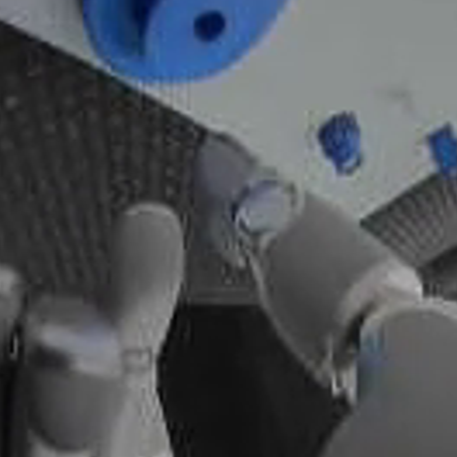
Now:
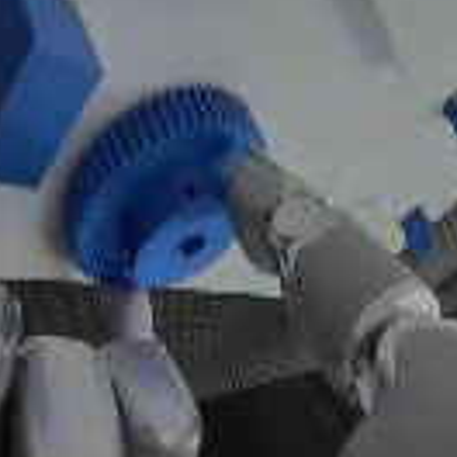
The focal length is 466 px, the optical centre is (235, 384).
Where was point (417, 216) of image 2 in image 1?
[446, 135]
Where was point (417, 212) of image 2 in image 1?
[446, 131]
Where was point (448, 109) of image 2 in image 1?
out of view
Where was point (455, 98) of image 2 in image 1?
out of view
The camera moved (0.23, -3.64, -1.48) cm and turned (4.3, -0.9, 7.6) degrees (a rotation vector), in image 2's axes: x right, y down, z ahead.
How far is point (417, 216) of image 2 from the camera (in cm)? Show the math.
Match in image 1: (446, 135)
Lens distortion: too large to triangulate
Depth: about 28.7 cm
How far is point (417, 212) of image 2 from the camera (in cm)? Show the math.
Match in image 1: (446, 131)
Lens distortion: too large to triangulate
Depth: about 28.8 cm
